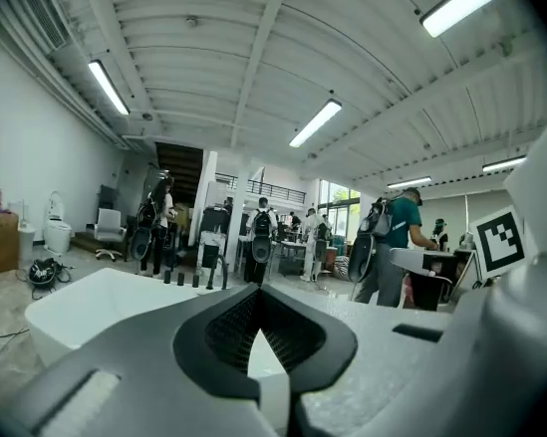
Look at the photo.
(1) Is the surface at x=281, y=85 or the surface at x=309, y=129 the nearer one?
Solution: surface at x=281, y=85
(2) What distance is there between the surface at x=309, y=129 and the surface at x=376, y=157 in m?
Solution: 2.04
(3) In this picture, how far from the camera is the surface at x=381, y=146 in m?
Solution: 2.54
